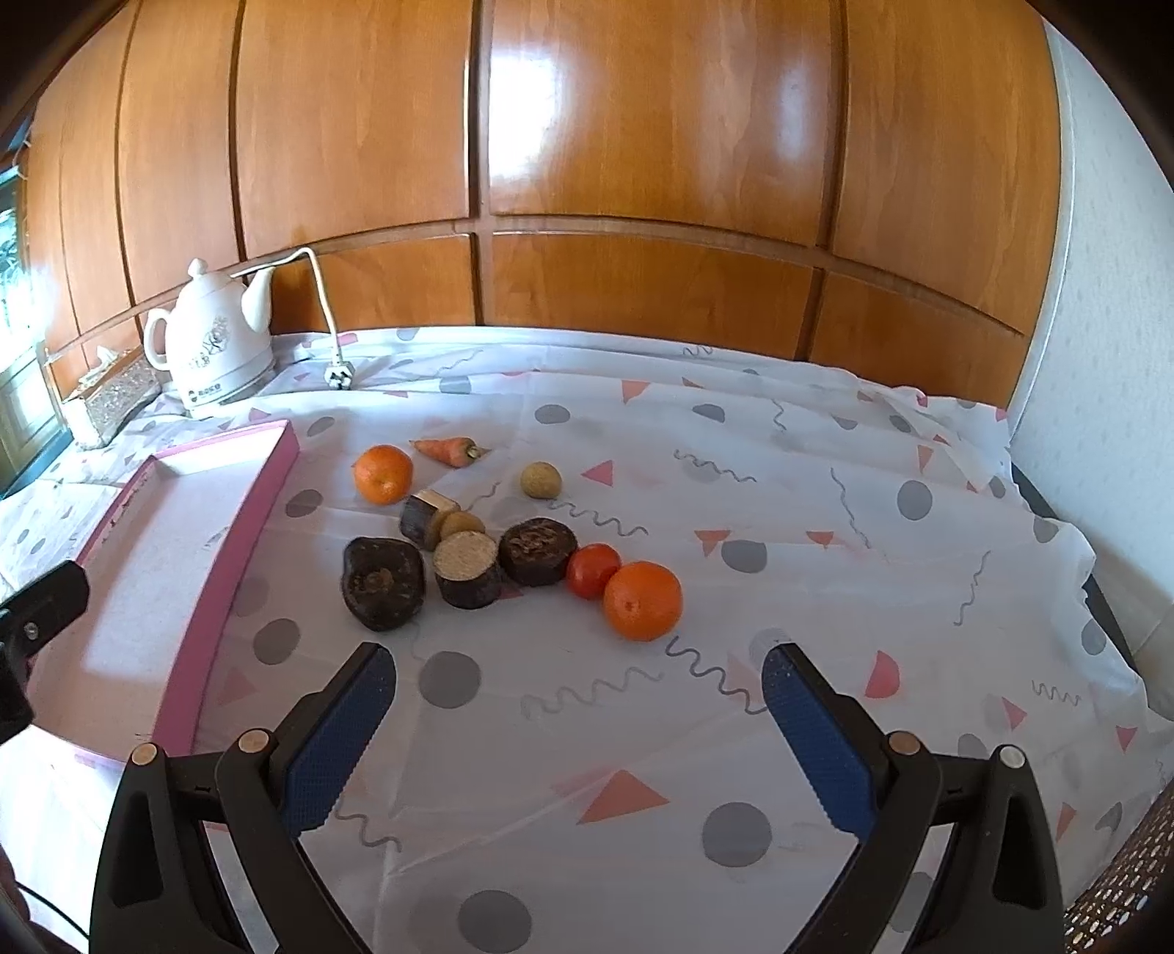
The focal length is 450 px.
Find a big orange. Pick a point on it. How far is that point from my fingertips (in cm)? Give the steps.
Where the fingertips would meet: pixel (580, 635), depth ≈ 12.9 cm
Big orange: pixel (642, 597), depth ≈ 20.6 cm
Forward = object depth − fingertip depth = 20.6 − 12.9 = 7.7 cm
Right of the fingertips ≈ 2.9 cm
Down from the fingertips ≈ 0.4 cm
Distance = √(forward² + right² + down²) = √(7.7² + 2.9² + 0.4²) = 8.2 cm
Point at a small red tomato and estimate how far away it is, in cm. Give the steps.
Location: (593, 564)
Opposite edges: (575, 594), (606, 545)
Apparent span = √((606 − 575)² + (594 − 545)²) = 58 px
Physical span ≈ 3.0 cm
Distance = focal length × physical span ÷ apparent span = 450 × 3.0 ÷ 58 = 23.3 cm
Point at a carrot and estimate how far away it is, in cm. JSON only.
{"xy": [458, 452], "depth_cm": 31.8}
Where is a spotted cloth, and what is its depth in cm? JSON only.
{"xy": [556, 783], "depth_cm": 16.0}
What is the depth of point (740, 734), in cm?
17.8
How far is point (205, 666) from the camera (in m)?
0.169
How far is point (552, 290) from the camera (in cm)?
46.5
